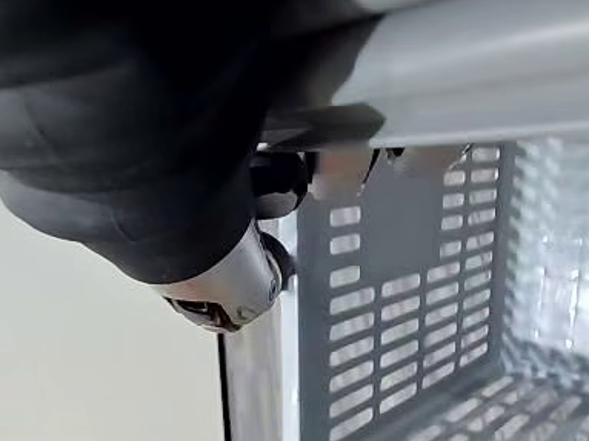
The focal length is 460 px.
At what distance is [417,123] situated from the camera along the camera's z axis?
0.074m

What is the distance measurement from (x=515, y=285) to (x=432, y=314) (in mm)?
69

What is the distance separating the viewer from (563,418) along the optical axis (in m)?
0.276

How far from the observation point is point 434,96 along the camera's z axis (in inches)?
2.61

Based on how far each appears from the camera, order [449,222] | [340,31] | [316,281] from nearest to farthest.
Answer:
[340,31]
[316,281]
[449,222]

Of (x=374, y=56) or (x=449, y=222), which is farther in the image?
(x=449, y=222)

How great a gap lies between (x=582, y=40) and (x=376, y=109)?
0.027 metres

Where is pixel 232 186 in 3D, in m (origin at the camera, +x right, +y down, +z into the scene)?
(-0.010, -0.005, 0.072)

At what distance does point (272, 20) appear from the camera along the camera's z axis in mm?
66

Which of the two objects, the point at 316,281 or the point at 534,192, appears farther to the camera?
the point at 534,192

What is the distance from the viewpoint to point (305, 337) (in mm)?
228

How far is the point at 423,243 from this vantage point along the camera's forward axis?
0.277 metres

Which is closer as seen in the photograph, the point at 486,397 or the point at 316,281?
the point at 316,281

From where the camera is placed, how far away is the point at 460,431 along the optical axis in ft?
0.904

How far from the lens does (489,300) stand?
0.314m

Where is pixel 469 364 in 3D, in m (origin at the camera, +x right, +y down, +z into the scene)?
(0.113, 0.094, 0.305)

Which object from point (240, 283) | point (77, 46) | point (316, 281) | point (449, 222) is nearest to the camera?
point (77, 46)

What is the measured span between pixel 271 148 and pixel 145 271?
3.7 centimetres

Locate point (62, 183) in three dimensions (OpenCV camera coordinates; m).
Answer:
(-0.031, -0.005, 0.059)

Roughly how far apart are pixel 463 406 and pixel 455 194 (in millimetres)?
131

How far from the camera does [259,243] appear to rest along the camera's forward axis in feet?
0.332

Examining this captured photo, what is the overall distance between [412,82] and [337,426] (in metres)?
0.224
